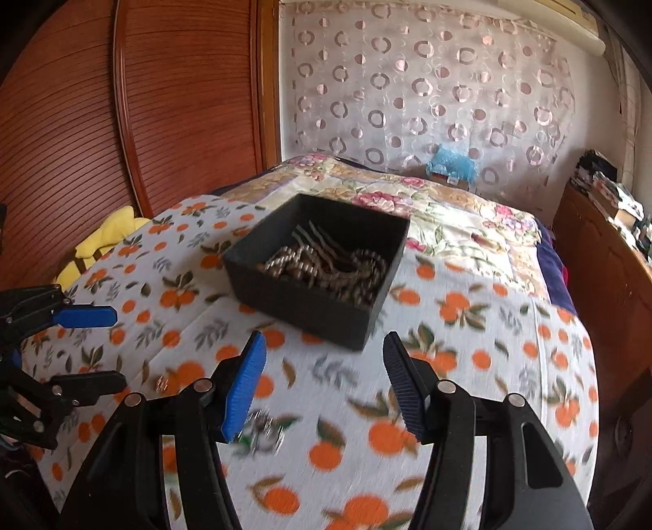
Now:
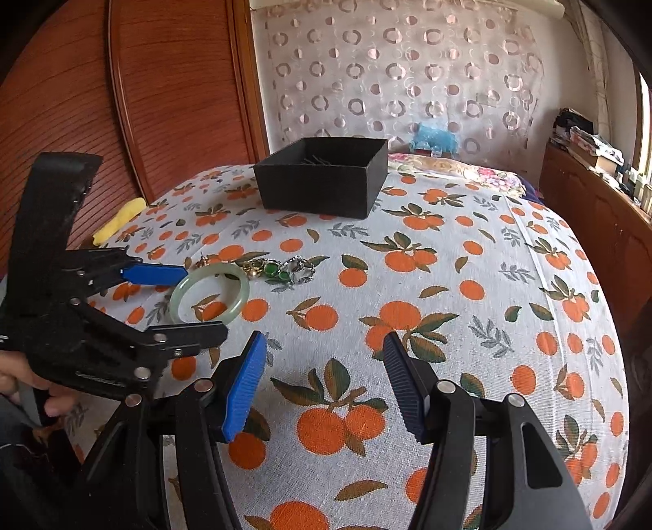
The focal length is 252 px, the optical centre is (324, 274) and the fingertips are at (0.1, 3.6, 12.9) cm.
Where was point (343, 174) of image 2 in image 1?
[334, 308]
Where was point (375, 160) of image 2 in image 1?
[386, 280]
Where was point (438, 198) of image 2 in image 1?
[458, 313]
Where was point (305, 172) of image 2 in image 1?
[284, 289]
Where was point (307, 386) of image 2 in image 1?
out of view
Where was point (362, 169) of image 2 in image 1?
[362, 309]
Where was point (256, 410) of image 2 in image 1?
out of view
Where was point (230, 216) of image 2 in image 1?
[198, 302]
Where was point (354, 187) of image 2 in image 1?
[349, 322]
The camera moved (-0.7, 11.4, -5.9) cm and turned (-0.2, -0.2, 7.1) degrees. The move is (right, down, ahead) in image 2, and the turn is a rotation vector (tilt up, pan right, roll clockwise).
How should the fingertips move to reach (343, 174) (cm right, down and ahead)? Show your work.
Same point in image 1: (334, 308)
Lens distortion: small
Corrected for the turn = (334, 308) rotated by (0.2, 0.2, -7.1) degrees = (339, 306)
Parallax in y = 306 - 174 = 132 px
Pixels from centre = 306 - 274 = 32 px
Depth = (focal length * move down - pixels from centre * move ahead) / parallax = (252 * 11.4 - 32 * (-5.9)) / 132 = (2872.8 - (-188.8)) / 132 = 3061.6 / 132 = 23.2 cm
Right of the camera ~ 1.8 cm
Down from the camera ~ -9.8 cm
From the fingertips = (right, down, depth) - fingertips = (1.8, -9.8, 23.2) - (0.1, 3.6, 12.9) = (1.7, -13.4, 10.3) cm
Would closing now pinch that exact spot? no
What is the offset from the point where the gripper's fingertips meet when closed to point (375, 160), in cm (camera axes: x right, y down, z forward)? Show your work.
Same point in image 1: (386, 280)
Lens distortion: too large to triangulate
Depth ~ 23.7 cm
Right of the camera ~ 5.2 cm
Down from the camera ~ -11.8 cm
From the fingertips = (right, down, depth) - fingertips = (5.2, -11.8, 23.7) - (0.1, 3.6, 12.9) = (5.1, -15.4, 10.8) cm
Would closing now pinch that exact spot? no
